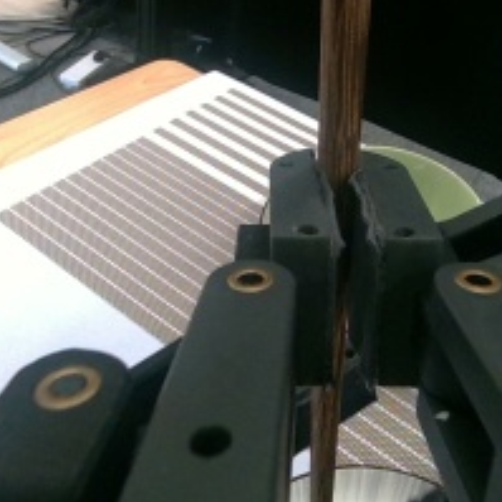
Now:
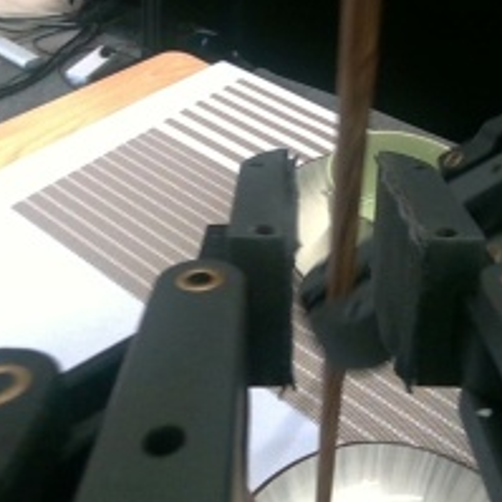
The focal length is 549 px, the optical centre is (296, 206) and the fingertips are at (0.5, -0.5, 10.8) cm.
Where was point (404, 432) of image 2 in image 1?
[390, 455]
